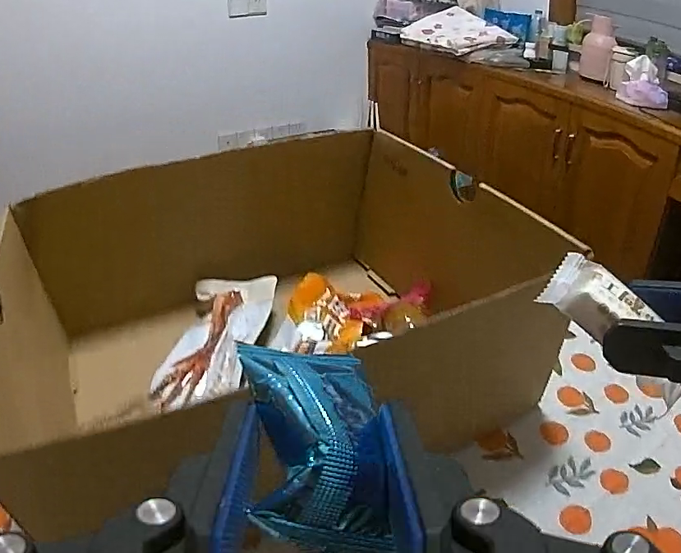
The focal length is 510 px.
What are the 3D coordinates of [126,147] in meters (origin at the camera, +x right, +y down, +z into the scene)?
(-0.887, -0.544, 1.930)

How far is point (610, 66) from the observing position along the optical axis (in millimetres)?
1429

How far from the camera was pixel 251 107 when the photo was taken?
2.130 meters

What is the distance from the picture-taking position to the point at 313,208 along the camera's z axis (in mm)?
431

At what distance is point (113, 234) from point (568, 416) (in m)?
0.355

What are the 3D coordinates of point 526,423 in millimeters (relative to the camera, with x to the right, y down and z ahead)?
(124, 97, 310)

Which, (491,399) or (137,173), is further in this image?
(137,173)

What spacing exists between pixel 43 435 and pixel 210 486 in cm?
18.9

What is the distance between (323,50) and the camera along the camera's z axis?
2155 millimetres

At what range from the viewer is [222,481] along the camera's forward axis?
89 millimetres

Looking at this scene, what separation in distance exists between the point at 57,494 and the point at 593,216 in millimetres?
1587

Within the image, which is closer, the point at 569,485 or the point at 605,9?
the point at 569,485

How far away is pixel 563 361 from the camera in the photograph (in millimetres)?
361

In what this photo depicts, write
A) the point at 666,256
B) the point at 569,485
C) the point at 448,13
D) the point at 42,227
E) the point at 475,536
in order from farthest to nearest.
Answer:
the point at 448,13
the point at 666,256
the point at 42,227
the point at 569,485
the point at 475,536

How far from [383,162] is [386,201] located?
33 millimetres

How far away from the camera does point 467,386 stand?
0.823 ft

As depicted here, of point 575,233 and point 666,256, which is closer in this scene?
point 666,256

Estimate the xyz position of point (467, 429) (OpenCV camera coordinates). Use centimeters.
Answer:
(7.6, 9.0, 28.3)

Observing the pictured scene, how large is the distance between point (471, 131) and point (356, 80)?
76.2 centimetres

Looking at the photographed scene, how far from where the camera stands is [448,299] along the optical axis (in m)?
0.368

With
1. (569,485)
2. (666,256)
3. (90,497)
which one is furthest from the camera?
(666,256)

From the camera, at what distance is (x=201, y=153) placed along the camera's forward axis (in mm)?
2114

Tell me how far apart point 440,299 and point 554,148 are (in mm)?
1354
